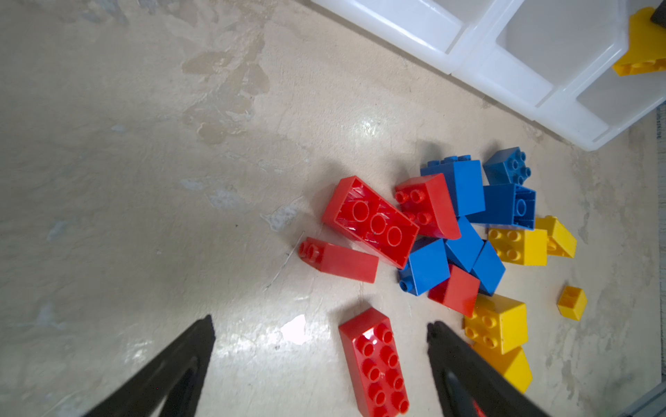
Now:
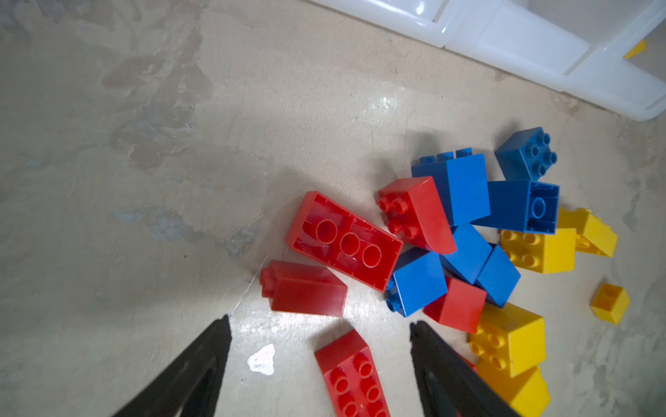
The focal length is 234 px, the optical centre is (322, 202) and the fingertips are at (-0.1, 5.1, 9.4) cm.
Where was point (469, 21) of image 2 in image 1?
[471, 56]
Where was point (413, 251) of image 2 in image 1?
[422, 240]
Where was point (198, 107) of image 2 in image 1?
[257, 98]
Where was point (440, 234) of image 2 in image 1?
[448, 221]
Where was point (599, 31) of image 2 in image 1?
[560, 75]
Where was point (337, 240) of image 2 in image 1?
[368, 219]
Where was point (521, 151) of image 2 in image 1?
[505, 164]
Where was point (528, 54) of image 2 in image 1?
[510, 87]
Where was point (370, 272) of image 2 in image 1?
[393, 250]
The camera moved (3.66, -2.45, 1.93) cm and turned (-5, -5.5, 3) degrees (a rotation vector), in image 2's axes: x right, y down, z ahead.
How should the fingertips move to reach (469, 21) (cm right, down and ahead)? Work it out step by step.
Same point in image 1: (471, 56)
Lens distortion: small
Without the rotation = (471, 56) rotated by (5, 5.5, -3) degrees = (507, 4)
Shift in x = 507 − 469 = 38 px
Pixels from centre = 507 − 322 = 185 px
Depth = (focal length × move right − pixels from centre × move ahead) ÷ shift = (234 × 3.66 − 185 × 1.93) ÷ 38 = (856.44 − 357.05) ÷ 38 = 499.39 ÷ 38 = 13.1 cm
Right of the camera ≈ 8.3 cm
Down from the camera ≈ -9.5 cm
Offset = (right, down, depth) − fingertips = (8.3, -9.5, 13.1) − (-0.1, 5.1, 9.4) = (8.4, -14.6, 3.7) cm
Would the fingertips close on that exact spot? no
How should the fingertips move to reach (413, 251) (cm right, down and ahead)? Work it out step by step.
Same point in image 1: (422, 240)
Lens distortion: small
Without the rotation = (422, 240) rotated by (5, 5.5, -3) degrees = (450, 215)
Shift in x = 450 − 413 = 37 px
Pixels from centre = 450 − 322 = 128 px
Depth = (focal length × move right − pixels from centre × move ahead) ÷ shift = (234 × 3.66 − 128 × 1.93) ÷ 37 = (856.44 − 247.04) ÷ 37 = 609.4 ÷ 37 = 16.5 cm
Right of the camera ≈ 6.4 cm
Down from the camera ≈ 3.2 cm
Offset = (right, down, depth) − fingertips = (6.4, 3.2, 16.5) − (-0.1, 5.1, 9.4) = (6.5, -1.9, 7.1) cm
Would the fingertips close on that exact spot? no
